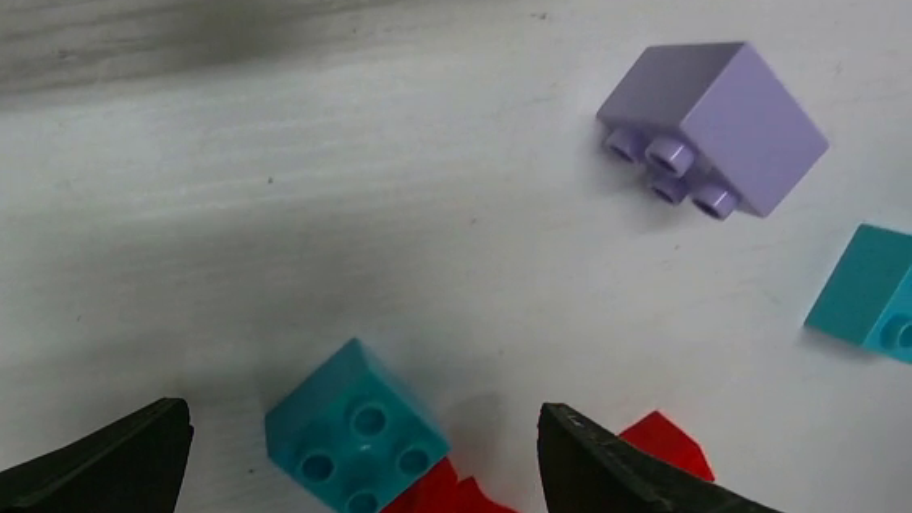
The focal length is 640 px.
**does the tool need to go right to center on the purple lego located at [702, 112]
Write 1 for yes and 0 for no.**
1

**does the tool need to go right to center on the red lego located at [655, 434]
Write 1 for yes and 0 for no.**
1

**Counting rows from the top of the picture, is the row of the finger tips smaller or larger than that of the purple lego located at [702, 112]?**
Larger

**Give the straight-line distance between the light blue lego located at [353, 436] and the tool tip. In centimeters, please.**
Approx. 0.6 centimeters

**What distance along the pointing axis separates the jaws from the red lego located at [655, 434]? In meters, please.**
Approx. 0.014 meters

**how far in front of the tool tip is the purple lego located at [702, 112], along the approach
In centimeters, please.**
Approx. 3.0 centimeters

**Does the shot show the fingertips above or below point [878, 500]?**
Above

